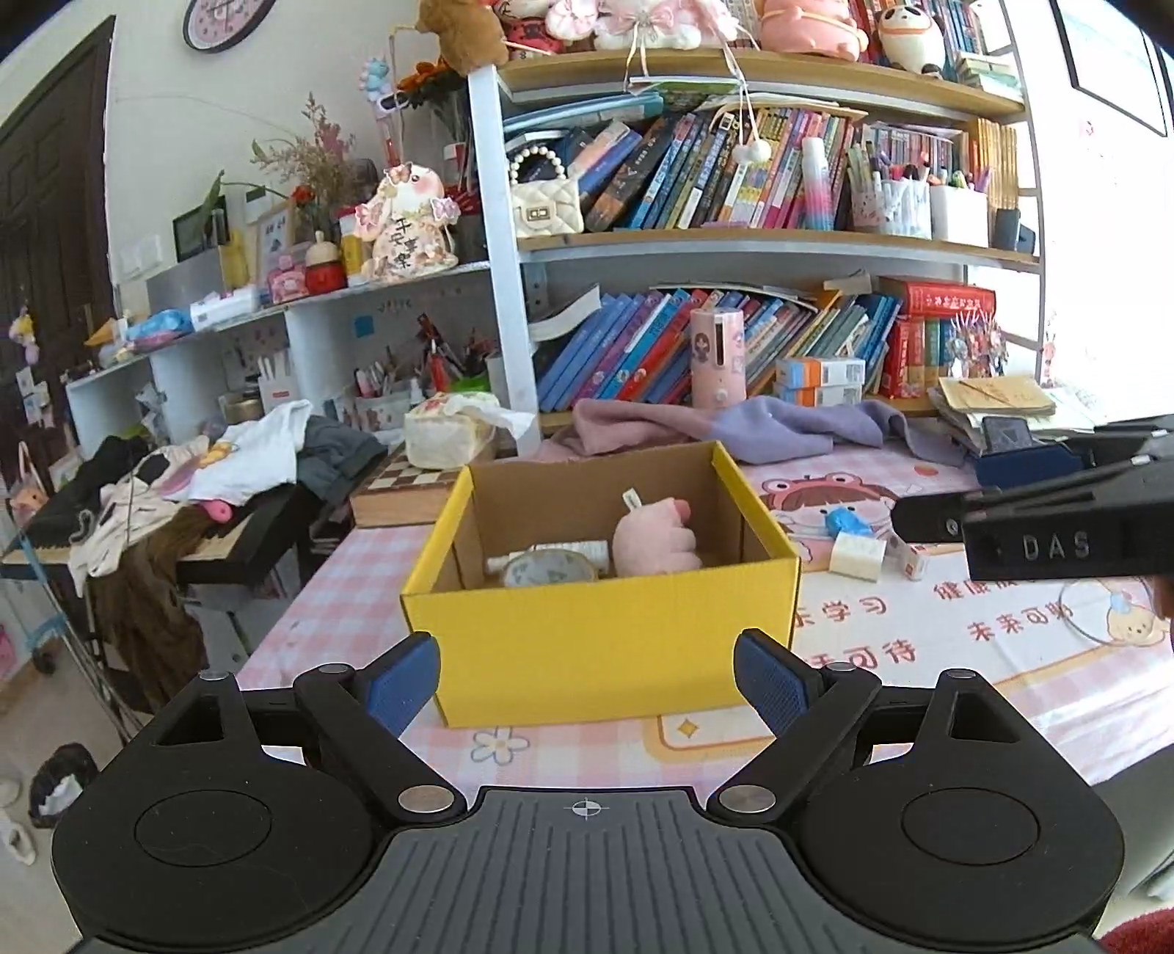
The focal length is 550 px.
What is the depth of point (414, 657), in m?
0.122
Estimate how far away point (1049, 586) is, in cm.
40.6
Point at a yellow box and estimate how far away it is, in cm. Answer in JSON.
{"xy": [602, 639], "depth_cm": 32.5}
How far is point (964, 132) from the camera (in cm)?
63.6
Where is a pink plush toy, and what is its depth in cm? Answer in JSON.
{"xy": [654, 539], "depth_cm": 45.4}
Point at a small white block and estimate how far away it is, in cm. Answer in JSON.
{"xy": [858, 556], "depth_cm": 47.1}
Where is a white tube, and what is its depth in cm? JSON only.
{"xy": [593, 552], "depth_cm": 51.1}
